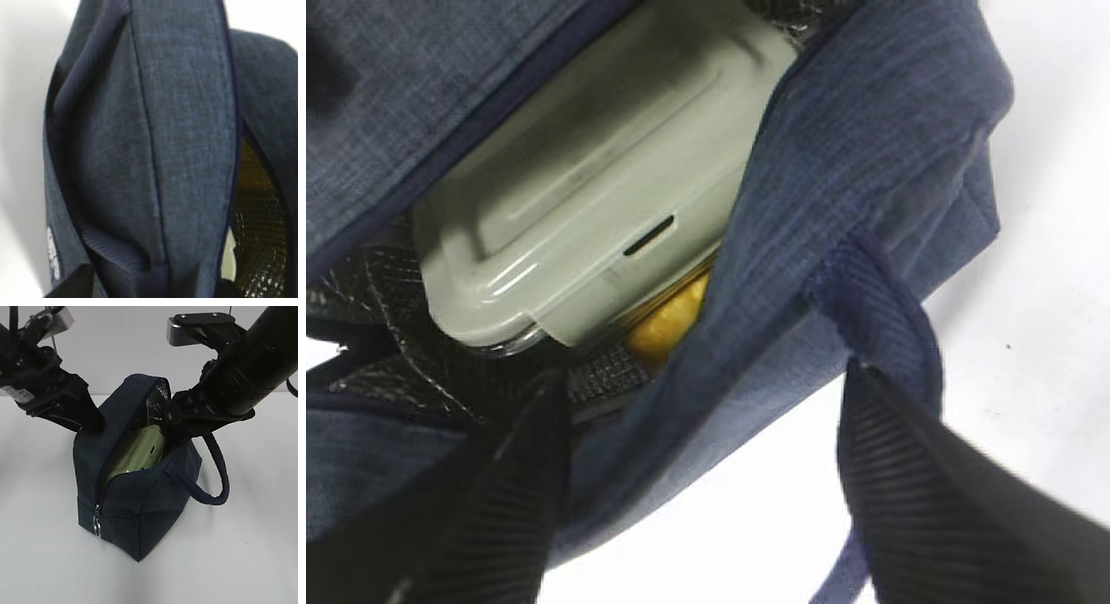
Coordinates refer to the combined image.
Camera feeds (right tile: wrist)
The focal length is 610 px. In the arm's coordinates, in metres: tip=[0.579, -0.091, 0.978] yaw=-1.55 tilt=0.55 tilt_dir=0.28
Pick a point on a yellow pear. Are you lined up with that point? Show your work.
Yellow pear: pixel (670, 315)
Going straight down, the gripper lands at: (755, 368)
Error right in the picture ≈ -0.024 m
Error up in the picture ≈ 0.022 m
Picture right, in the arm's axes = (cos(yaw), sin(yaw)) = (cos(-1.55), sin(-1.55)) = (0.021, -1.000)
Picture up, in the arm's axes = (-sin(yaw), cos(yaw)) = (1.000, 0.021)
Move = error right · picture right + error up · picture up = -0.024 · (0.021, -1.000) + 0.022 · (1.000, 0.021) = (0.021, 0.024) m
New position = tip + move = (0.579, -0.091) + (0.021, 0.024) = (0.600, -0.067) m
Distance to move = √(0.021² + 0.024²) = 0.032 m
Lined up (within 0.02 m)? 0.032 ≥ 0.02, so no
